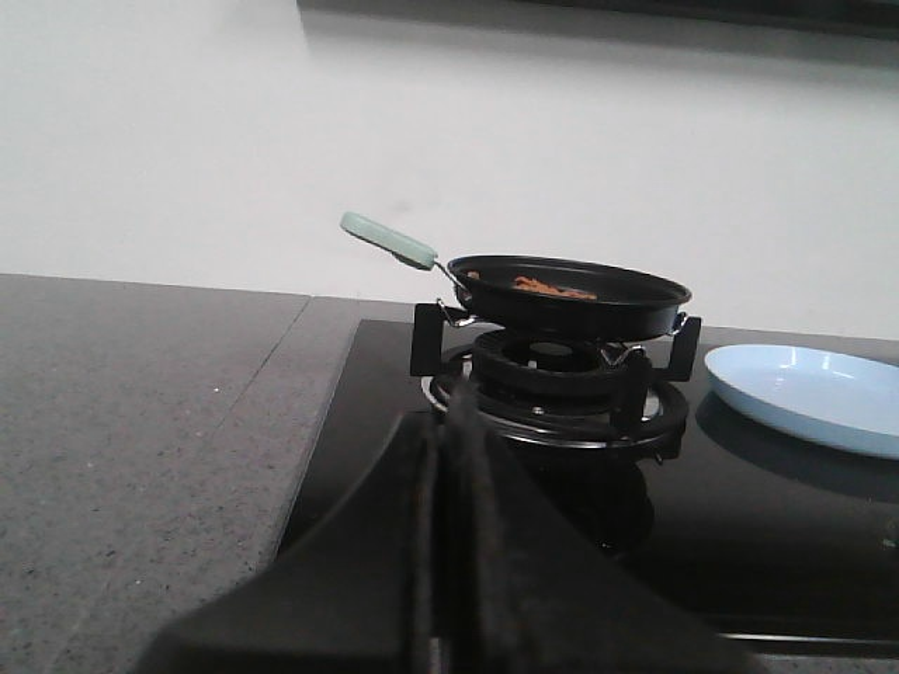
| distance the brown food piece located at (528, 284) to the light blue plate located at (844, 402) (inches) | 10.2 |
